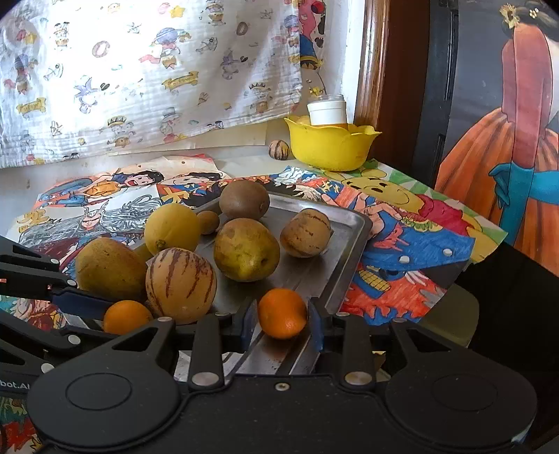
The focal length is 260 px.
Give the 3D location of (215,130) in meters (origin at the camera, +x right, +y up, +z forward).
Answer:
(-0.142, 0.236, 0.510)

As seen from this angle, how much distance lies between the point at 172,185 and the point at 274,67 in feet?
1.131

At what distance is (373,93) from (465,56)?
335 millimetres

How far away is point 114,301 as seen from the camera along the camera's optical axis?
150 millimetres

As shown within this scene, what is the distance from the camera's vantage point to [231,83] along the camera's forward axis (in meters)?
0.471

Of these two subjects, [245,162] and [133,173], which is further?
[245,162]

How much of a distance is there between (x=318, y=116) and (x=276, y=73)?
0.148m

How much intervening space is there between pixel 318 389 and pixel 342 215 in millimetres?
287

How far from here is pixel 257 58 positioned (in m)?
0.461

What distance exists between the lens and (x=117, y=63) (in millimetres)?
302

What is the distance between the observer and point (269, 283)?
0.219 metres

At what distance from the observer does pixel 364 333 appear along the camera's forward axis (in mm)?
82

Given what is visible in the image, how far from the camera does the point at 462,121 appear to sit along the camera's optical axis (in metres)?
0.543

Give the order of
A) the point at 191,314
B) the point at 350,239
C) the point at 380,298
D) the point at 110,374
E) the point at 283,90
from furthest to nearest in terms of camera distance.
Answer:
1. the point at 283,90
2. the point at 350,239
3. the point at 380,298
4. the point at 191,314
5. the point at 110,374

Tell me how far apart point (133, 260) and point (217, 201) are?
18.3 cm

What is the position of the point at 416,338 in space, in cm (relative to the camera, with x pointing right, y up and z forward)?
(4.6, -3.3, 7.6)

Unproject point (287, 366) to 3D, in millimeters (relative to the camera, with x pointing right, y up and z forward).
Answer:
(3, -75, 142)

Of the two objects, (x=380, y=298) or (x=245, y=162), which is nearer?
(x=380, y=298)

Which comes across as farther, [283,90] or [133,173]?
[283,90]

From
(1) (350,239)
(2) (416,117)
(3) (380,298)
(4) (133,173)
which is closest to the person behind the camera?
(3) (380,298)

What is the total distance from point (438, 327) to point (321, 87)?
25.13 inches

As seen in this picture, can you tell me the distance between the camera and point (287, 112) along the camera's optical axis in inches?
22.12

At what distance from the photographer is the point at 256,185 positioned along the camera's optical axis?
0.303 m
